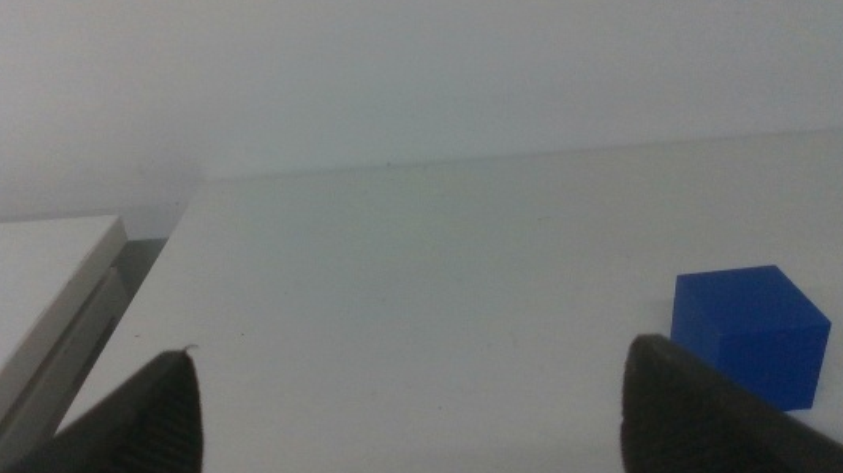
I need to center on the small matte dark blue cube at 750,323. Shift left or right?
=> right
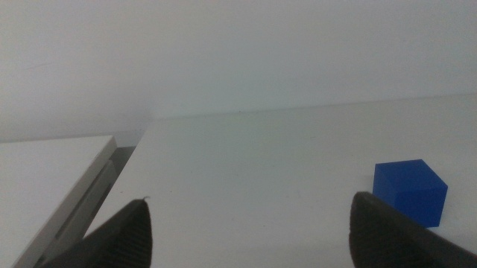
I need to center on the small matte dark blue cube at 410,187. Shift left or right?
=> right
